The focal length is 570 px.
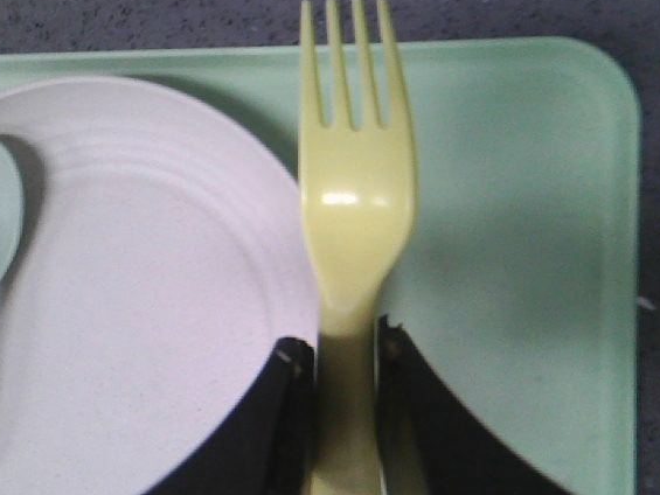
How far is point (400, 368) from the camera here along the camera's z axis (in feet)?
0.317

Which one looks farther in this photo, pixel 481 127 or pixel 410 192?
pixel 481 127

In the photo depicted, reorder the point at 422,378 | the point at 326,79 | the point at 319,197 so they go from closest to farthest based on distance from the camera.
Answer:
the point at 422,378
the point at 319,197
the point at 326,79

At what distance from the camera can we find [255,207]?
0.236 metres

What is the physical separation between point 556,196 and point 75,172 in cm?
20.4

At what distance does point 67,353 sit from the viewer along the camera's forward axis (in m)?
0.253

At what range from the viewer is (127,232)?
25.1 centimetres

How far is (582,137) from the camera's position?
22.8cm

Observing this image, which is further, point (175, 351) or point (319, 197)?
point (175, 351)

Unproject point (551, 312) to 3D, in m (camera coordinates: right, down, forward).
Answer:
(0.088, 0.026, 0.230)

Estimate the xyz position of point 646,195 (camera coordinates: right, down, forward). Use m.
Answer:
(0.125, -0.021, 0.228)

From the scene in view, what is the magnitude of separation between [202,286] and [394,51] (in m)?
0.158

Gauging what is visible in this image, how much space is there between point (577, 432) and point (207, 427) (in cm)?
14.8

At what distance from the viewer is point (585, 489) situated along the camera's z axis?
22.8 cm

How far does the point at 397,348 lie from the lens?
0.105m

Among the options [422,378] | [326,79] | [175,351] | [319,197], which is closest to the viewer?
[422,378]

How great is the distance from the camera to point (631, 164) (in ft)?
0.725

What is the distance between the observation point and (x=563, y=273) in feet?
0.752

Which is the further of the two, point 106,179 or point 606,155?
point 106,179

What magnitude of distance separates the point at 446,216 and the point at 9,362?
0.651ft

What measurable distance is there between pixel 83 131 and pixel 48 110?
1.6 cm

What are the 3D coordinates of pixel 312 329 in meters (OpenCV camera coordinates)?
(-0.007, 0.033, 0.233)

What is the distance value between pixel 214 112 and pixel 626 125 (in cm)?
15.9
